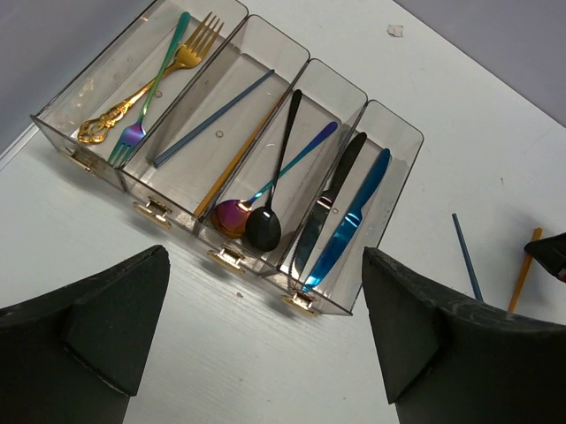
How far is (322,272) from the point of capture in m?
0.376

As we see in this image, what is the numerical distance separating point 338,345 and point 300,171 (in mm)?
195

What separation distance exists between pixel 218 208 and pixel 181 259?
0.202 feet

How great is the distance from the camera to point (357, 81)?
0.462m

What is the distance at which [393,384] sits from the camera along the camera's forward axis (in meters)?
0.107

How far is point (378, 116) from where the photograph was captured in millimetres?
401

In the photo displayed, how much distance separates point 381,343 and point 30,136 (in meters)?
0.367

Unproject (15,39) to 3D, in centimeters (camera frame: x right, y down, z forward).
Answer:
(-22.6, -15.2, 29.7)

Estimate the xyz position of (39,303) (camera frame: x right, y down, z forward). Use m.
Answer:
(-0.059, 0.022, 0.085)

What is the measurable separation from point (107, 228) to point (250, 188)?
0.487 feet

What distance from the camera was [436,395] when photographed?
0.257 ft

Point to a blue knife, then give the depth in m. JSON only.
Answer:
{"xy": [351, 223], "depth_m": 0.400}

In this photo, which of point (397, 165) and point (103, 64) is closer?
point (103, 64)

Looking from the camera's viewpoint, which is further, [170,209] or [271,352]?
[271,352]

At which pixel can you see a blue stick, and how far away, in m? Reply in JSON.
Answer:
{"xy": [217, 114], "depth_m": 0.388}

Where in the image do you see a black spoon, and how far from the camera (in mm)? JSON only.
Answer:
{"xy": [263, 228], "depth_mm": 354}

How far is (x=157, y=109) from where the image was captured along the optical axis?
0.372m

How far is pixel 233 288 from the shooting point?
350 mm

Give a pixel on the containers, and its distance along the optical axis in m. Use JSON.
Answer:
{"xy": [396, 117], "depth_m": 0.389}

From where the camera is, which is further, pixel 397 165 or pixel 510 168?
pixel 510 168

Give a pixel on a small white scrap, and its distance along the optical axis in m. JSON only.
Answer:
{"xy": [394, 29], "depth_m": 0.506}

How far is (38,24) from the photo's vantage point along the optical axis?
1.017 feet

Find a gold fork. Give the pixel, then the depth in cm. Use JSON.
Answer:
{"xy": [145, 89], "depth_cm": 37.3}
